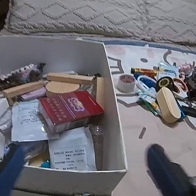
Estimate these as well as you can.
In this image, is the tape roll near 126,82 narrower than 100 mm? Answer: yes
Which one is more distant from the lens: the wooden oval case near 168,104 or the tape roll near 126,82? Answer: the tape roll
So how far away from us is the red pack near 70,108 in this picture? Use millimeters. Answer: 249 mm
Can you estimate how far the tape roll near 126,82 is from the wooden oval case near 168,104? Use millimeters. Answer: 117 mm
